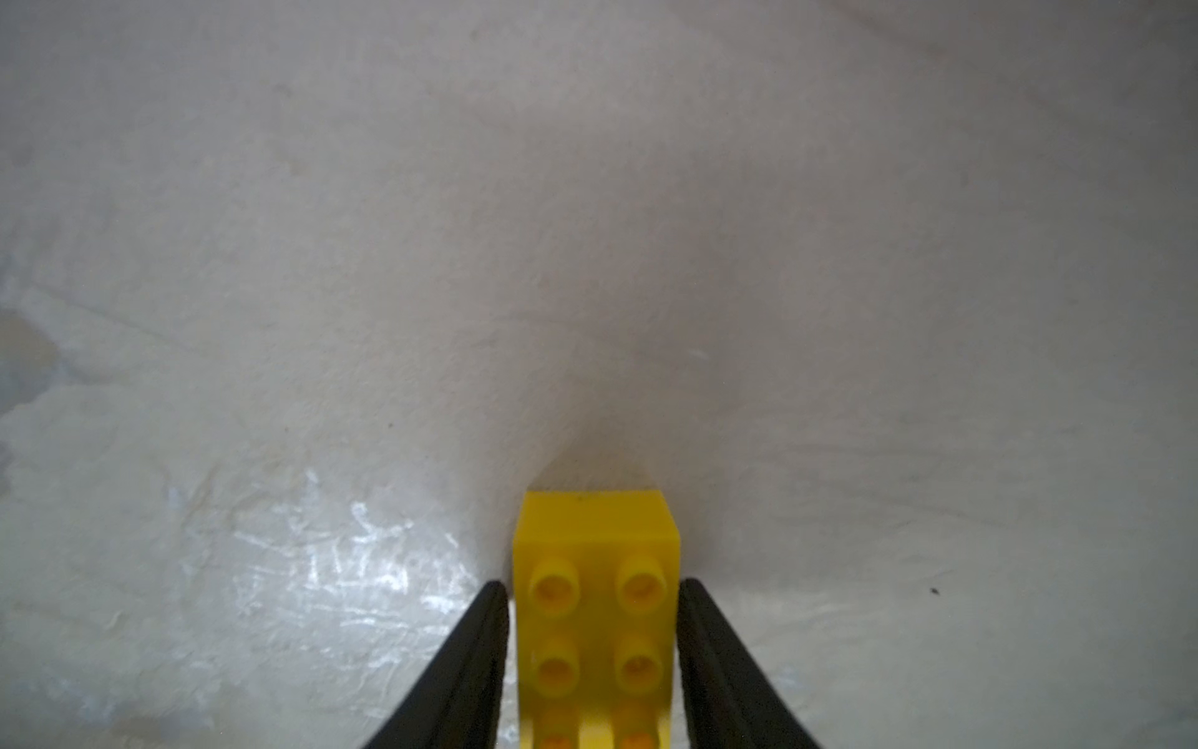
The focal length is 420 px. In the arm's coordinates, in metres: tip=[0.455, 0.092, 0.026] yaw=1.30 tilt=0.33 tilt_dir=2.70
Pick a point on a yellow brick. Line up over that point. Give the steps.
Yellow brick: pixel (597, 528)
Going straight down, the gripper lands at: (594, 611)
Gap right in the image: about 0.000 m
Gap up in the image: about 0.023 m
Image right, in the arm's axes = (cos(yaw), sin(yaw)) = (cos(1.30), sin(1.30)) = (0.267, 0.964)
Image up, in the arm's axes = (-sin(yaw), cos(yaw)) = (-0.964, 0.267)
Move = gap right * image right + gap up * image up = 0.000 * (0.267, 0.964) + 0.023 * (-0.964, 0.267) = (-0.022, 0.006) m
Goal = tip + move = (0.455, 0.092) + (-0.022, 0.006) = (0.433, 0.098) m
Distance to move = sqrt((-0.022)^2 + 0.006^2) = 0.023 m
Lined up before moving (within 0.02 m)? 0.023 >= 0.02, so no
